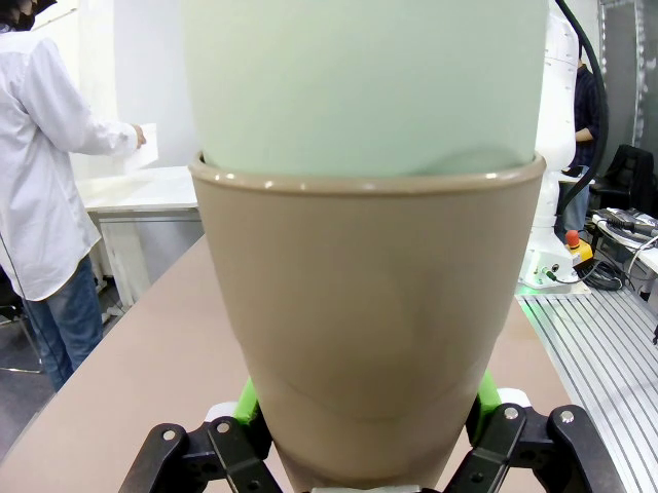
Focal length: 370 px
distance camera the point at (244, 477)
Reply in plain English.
The distance between the camera and the point at (244, 477) comes out to 7.6 cm.
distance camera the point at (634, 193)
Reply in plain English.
The distance between the camera and the point at (634, 193) comes out to 201.5 cm.
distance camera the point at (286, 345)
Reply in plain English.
The distance between the camera and the point at (286, 345) comes out to 7.0 cm.
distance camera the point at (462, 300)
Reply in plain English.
The distance between the camera and the point at (462, 300) comes out to 6.3 cm.
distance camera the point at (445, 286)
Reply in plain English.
The distance between the camera and the point at (445, 286) comes out to 6.0 cm.
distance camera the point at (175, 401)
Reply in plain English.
The distance between the camera and the point at (175, 401) comes out to 36.0 cm.
